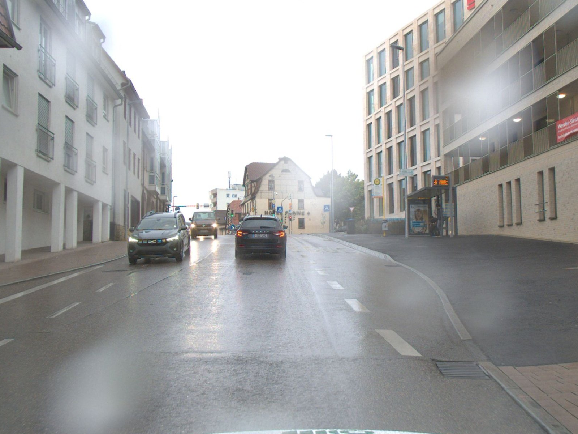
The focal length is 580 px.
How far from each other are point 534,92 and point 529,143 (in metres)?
2.26

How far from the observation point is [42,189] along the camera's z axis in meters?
25.8

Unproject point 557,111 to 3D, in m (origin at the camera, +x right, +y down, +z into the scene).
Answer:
(11.73, -4.38, 25.32)

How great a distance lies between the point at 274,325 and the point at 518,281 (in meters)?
6.99

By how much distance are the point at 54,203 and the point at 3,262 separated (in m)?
5.20

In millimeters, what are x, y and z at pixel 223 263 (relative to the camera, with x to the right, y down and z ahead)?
(-1999, 1361, 17901)

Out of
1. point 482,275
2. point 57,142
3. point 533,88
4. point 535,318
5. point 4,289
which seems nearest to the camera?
point 535,318

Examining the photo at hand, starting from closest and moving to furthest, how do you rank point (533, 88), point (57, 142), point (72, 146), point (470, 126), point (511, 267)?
point (511, 267) < point (57, 142) < point (72, 146) < point (533, 88) < point (470, 126)

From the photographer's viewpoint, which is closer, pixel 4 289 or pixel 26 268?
pixel 4 289

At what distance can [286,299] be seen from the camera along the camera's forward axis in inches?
418

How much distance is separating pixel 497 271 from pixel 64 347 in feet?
38.0

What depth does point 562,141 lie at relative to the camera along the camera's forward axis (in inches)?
979

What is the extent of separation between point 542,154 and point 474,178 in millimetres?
8109

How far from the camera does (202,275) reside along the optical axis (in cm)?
1430

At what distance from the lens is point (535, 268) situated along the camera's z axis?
50.1ft

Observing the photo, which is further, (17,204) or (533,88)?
(533,88)

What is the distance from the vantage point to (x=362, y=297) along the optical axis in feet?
36.7

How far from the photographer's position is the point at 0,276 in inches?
605

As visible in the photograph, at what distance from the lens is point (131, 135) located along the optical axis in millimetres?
38258

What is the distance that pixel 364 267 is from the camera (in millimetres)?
17388

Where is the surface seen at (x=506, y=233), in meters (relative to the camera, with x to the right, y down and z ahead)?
(11.37, 0.80, 30.38)

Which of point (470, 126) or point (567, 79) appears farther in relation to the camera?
point (470, 126)

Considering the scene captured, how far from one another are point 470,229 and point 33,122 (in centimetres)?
2521
